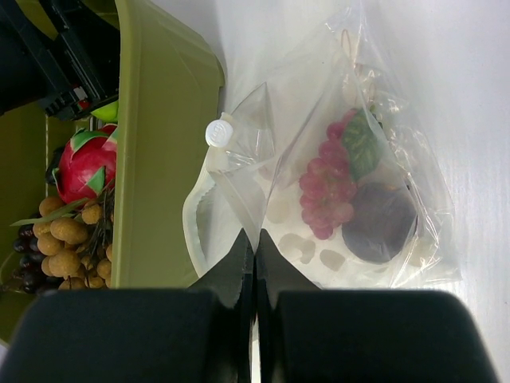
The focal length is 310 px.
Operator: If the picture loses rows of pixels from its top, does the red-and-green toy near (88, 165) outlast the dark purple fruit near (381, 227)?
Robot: No
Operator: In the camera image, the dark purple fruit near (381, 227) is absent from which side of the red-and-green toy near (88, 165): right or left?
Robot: Left
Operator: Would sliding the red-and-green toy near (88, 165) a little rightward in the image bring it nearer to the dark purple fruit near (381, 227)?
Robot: Yes
